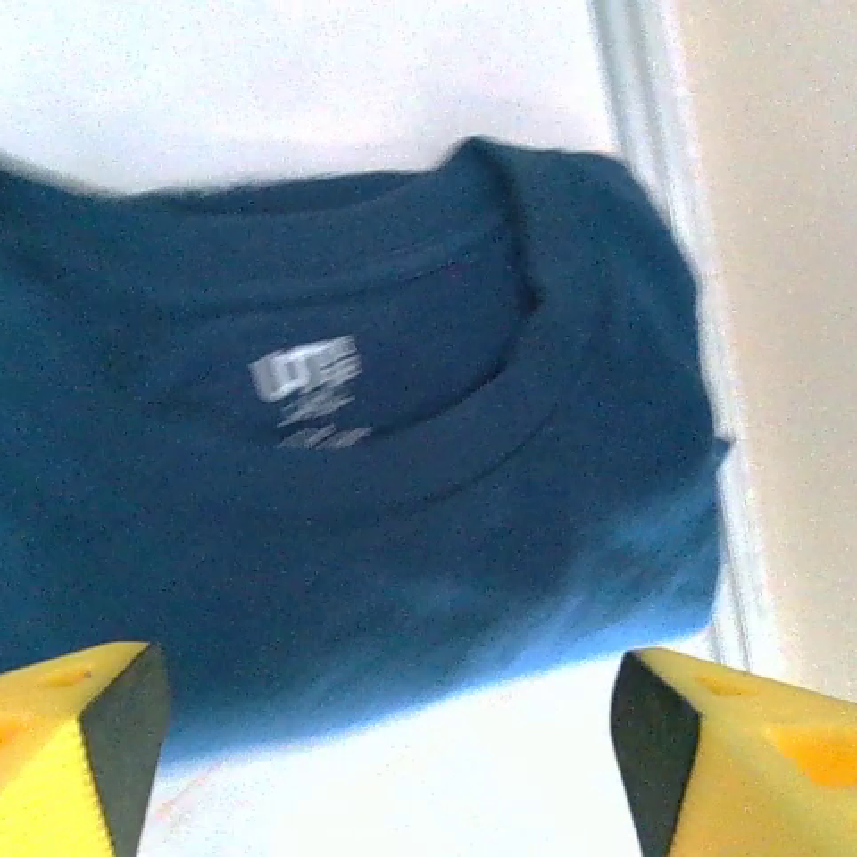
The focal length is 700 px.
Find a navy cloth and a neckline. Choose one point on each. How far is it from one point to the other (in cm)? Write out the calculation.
Navy cloth: at (361, 441), depth ≈ 19.3 cm
Neckline: at (127, 236), depth ≈ 17.8 cm
Gap in the image plane ≈ 7.9 cm
Depth gap = 19.3 - 17.8 = 1.5 cm
Total distance = √(gap in the image plane² + depth gap²) = √(7.9² + 1.5²) = 8.0 cm
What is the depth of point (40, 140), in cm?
20.0
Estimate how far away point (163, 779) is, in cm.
21.6
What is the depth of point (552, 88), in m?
0.244
